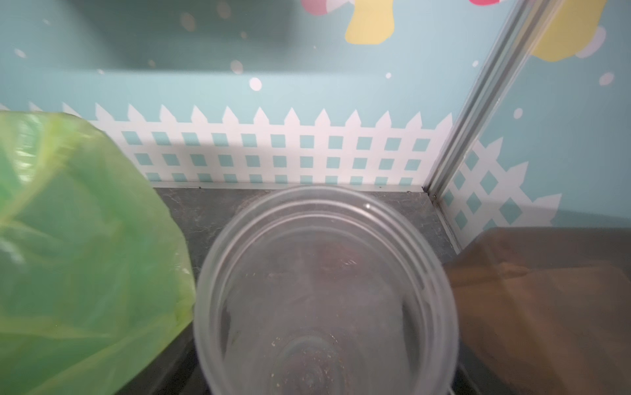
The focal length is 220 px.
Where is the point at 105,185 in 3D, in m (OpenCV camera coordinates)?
(-0.149, -0.004, 0.160)

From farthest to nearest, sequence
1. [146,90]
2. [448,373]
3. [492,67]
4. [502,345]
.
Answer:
[146,90]
[492,67]
[502,345]
[448,373]

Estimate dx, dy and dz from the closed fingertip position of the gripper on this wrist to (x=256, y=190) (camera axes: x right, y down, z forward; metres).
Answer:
(-0.121, -0.054, 0.396)

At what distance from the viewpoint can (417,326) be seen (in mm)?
83

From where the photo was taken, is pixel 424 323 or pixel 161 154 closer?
pixel 424 323

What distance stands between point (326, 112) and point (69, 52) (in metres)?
0.438

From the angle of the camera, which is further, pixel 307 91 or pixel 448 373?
pixel 307 91

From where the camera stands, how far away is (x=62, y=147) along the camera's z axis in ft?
0.461

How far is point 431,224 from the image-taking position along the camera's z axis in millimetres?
442

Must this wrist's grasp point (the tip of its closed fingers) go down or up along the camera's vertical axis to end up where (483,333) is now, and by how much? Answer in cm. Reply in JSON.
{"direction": "down", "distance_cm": 4.7}

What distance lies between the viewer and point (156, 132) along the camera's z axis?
45.4 centimetres

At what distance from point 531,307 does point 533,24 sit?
38.3 centimetres

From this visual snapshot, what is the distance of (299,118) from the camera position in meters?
0.435

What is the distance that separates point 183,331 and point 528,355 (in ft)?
0.624

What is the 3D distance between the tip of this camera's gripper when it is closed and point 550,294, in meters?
0.156

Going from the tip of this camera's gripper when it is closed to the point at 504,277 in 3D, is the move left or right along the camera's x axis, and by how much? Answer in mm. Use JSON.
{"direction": "right", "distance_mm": 132}

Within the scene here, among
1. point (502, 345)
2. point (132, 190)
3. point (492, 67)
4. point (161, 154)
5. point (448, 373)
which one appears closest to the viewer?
point (448, 373)

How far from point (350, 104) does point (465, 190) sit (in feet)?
0.928

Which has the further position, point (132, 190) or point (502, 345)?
point (132, 190)

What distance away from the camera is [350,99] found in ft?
1.363

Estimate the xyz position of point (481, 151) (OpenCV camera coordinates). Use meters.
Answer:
(0.317, -0.069, 0.408)

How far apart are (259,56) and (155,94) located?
208mm

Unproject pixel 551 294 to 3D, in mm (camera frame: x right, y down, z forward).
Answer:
(151, 60, 138)

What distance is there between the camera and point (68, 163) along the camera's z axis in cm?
13.8

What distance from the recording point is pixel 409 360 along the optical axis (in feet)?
0.286

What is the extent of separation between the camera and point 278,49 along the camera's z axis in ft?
1.195

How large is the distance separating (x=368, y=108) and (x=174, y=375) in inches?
17.40
